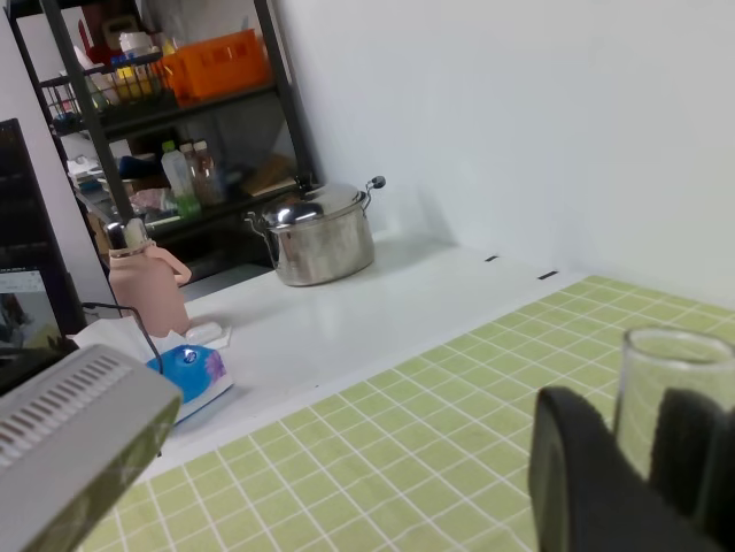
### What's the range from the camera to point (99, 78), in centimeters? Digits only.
173.0

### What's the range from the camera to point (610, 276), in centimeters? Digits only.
100.2

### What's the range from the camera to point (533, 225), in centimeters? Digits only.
112.4

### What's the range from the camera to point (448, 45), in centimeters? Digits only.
116.8

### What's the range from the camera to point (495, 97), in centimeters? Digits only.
110.2

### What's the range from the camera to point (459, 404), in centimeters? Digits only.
75.9

